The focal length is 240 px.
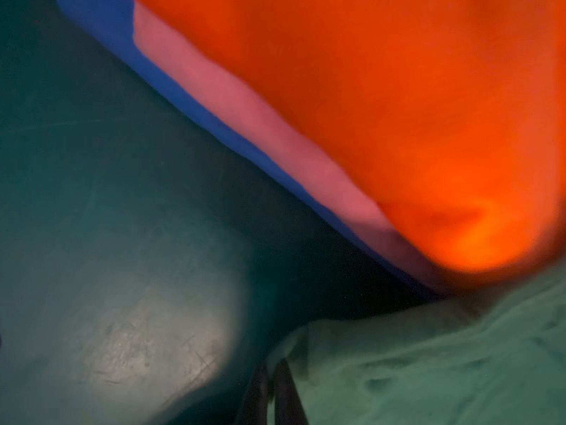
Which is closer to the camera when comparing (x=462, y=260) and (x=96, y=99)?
(x=462, y=260)

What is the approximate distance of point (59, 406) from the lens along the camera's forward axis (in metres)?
0.118

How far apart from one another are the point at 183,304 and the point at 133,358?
0.039 m

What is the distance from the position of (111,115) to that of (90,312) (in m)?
0.095

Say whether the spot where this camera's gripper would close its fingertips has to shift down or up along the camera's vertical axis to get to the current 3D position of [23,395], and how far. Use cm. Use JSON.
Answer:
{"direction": "down", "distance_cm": 3.4}

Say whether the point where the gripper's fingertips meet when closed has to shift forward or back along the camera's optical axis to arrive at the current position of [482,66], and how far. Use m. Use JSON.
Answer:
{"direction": "back", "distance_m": 0.029}

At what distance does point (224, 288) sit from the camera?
0.138 meters

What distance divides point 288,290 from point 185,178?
0.286ft

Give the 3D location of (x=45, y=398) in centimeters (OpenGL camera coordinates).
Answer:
(-12.8, -9.3, -11.6)

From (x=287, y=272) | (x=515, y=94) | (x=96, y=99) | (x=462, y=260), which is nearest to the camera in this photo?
(x=515, y=94)

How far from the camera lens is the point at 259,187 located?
0.137 metres

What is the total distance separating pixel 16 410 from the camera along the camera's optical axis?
0.112m

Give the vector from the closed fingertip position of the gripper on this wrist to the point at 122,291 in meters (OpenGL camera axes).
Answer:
(-0.081, 0.016, -0.031)

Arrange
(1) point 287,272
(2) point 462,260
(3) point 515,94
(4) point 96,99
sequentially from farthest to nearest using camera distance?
(1) point 287,272 → (4) point 96,99 → (2) point 462,260 → (3) point 515,94

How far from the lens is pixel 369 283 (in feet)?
0.545

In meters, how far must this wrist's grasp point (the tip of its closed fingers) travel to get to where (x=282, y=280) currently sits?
0.059

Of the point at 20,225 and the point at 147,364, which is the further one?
the point at 147,364

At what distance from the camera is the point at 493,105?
0.214 ft

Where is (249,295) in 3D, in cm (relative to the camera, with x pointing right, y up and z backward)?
(-2.1, -4.8, -14.3)

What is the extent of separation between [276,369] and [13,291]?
0.439ft

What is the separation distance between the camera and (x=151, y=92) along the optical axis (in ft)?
0.384

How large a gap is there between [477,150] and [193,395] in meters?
0.177

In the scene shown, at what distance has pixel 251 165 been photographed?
5.31 inches

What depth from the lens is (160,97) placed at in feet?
0.388

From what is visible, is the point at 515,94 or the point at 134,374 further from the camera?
the point at 134,374

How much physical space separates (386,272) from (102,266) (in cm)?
17.5

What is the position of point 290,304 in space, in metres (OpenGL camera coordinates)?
(0.005, -0.055, -0.151)
